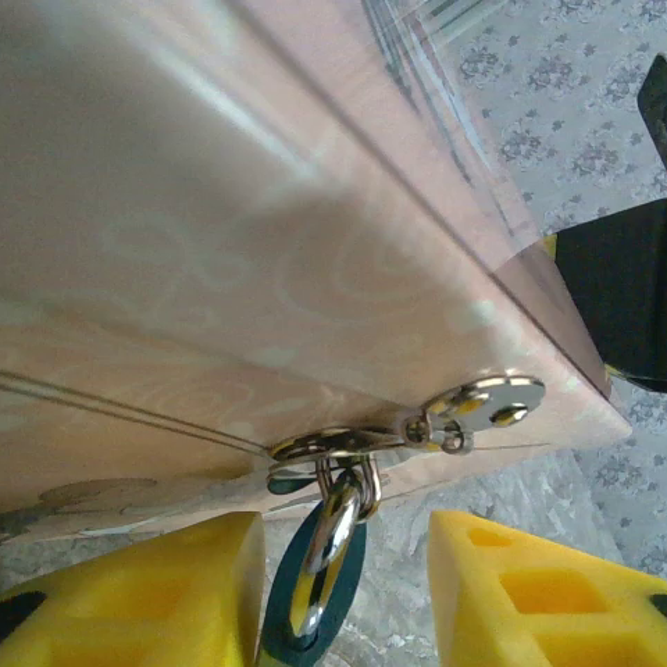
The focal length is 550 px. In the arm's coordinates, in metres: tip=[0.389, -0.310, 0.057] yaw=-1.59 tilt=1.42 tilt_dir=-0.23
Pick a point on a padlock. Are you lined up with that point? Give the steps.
Padlock: pixel (318, 577)
Going straight down, the gripper lands at: (346, 539)
Gap right in the picture: about -0.002 m
Gap up in the picture: about -0.007 m
Picture right, in the arm's axes = (cos(yaw), sin(yaw)) = (cos(-1.59), sin(-1.59)) = (-0.019, -1.000)
Picture up, in the arm's axes = (-sin(yaw), cos(yaw)) = (1.000, -0.019)
Move = gap right * picture right + gap up * picture up = -0.002 * (-0.019, -1.000) + (-0.007) * (1.000, -0.019) = (-0.007, 0.002) m
Goal = tip + move = (0.389, -0.310) + (-0.007, 0.002) = (0.382, -0.308) m
Length of the move = sqrt((-0.007)^2 + 0.002^2) = 0.007 m
Lined up (within 0.02 m)? 0.007 < 0.02, so yes
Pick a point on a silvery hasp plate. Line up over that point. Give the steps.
Silvery hasp plate: pixel (485, 403)
Going straight down, the gripper lands at: (346, 539)
Gap right in the picture: about -0.003 m
Gap up in the picture: about 0.013 m
Picture right, in the arm's axes = (cos(yaw), sin(yaw)) = (cos(-1.59), sin(-1.59)) = (-0.019, -1.000)
Picture up, in the arm's axes = (-sin(yaw), cos(yaw)) = (1.000, -0.019)
Move = gap right * picture right + gap up * picture up = -0.003 * (-0.019, -1.000) + 0.013 * (1.000, -0.019) = (0.013, 0.003) m
Goal = tip + move = (0.389, -0.310) + (0.013, 0.003) = (0.402, -0.307) m
Length of the move = sqrt(0.013^2 + 0.003^2) = 0.013 m
Already lined up (within 0.02 m)? 0.013 < 0.02, so yes
